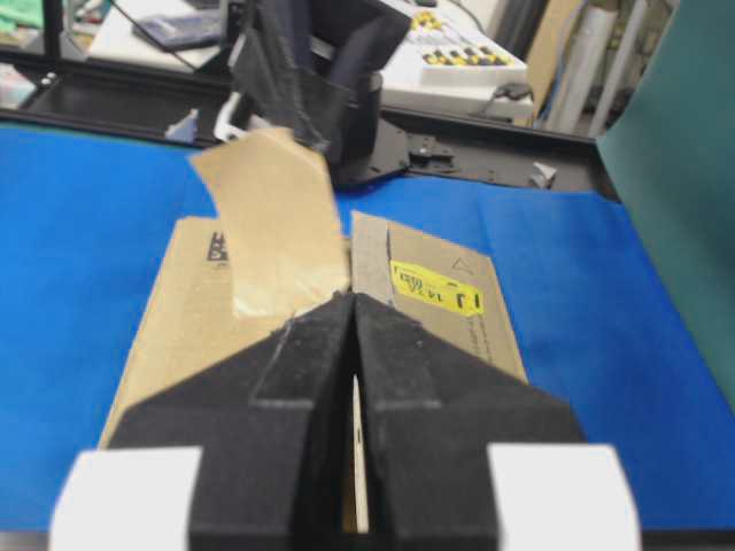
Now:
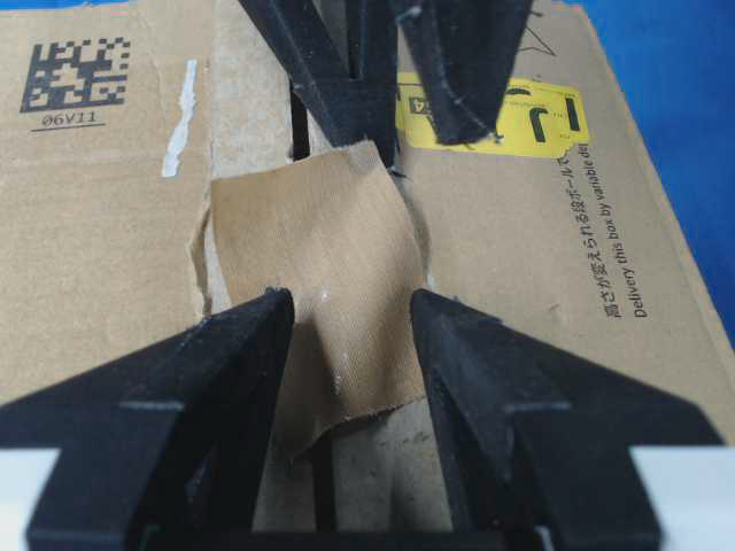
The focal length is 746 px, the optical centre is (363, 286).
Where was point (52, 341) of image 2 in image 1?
[221, 348]
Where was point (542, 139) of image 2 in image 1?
[461, 306]
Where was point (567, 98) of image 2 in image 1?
[476, 293]
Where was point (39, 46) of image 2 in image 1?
[216, 232]
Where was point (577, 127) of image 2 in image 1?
[478, 306]
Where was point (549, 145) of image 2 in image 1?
[464, 310]
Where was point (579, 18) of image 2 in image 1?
[488, 263]
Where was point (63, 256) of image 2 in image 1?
[227, 318]
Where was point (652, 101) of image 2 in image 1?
[547, 332]
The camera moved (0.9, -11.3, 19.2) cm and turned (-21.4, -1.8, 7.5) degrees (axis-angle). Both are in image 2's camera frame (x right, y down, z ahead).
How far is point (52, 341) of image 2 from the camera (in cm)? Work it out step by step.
Same point in image 1: (221, 348)
Lens distortion: small
Without the rotation = (221, 348) rotated by (21.4, 1.8, -7.5) degrees = (232, 82)
Disparity in y = 82 - 341 = -259 px
Pixels from centre = 82 - 286 = -204 px
Depth = (focal length × move down - pixels from centre × move ahead) / disparity = (746 × (-11.3) - (-204) × 19.2) / (-259) = (-8429.8 - (-3916.8)) / (-259) = -4513 / (-259) = 17.4 cm
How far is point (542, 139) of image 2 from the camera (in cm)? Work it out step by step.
Same point in image 1: (461, 306)
Lens distortion: small
Without the rotation = (461, 306) rotated by (21.4, 1.8, -7.5) degrees = (475, 1)
Disparity in y = 1 - 139 = -138 px
Pixels from centre = 1 - 286 = -285 px
Depth = (focal length × move down - pixels from centre × move ahead) / disparity = (746 × (-11.3) - (-285) × 19.2) / (-138) = (-8429.8 - (-5472)) / (-138) = -2957.8 / (-138) = 21.4 cm
